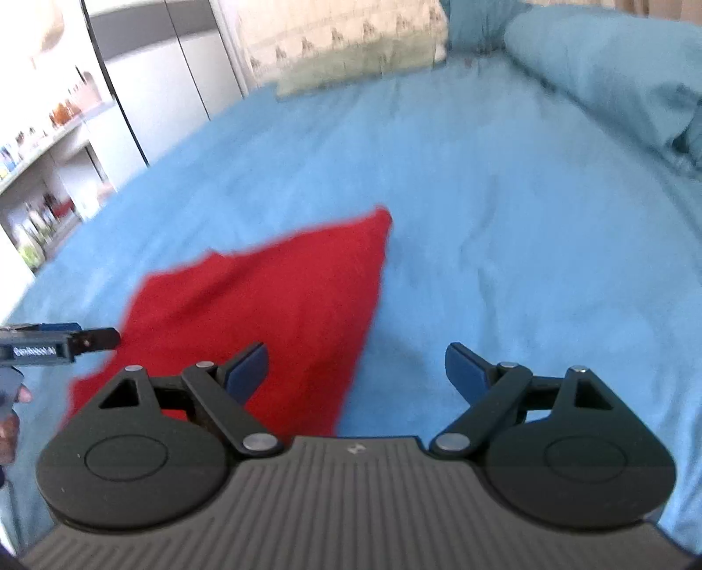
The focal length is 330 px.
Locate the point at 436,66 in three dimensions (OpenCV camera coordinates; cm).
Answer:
(26.6, -71.3, 91.6)

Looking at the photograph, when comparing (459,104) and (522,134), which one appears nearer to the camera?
(522,134)

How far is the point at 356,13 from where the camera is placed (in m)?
1.092

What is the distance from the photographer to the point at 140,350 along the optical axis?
0.216 metres

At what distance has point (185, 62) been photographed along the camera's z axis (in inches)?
44.40

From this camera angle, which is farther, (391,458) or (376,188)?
(376,188)

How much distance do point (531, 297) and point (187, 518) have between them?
22.0 cm

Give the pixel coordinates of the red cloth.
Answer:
(281, 307)

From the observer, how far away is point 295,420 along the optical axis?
16.3 centimetres

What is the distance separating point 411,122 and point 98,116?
3.463 ft

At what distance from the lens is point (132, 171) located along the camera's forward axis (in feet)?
3.104

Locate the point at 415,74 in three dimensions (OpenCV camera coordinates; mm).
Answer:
(192, -678, 926)

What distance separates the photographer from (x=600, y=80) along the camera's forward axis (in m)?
0.300

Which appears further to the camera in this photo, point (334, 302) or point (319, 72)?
point (319, 72)

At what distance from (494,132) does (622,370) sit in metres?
0.399

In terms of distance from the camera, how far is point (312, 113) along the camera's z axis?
816 millimetres

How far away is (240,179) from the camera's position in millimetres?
532

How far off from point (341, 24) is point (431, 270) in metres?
1.447
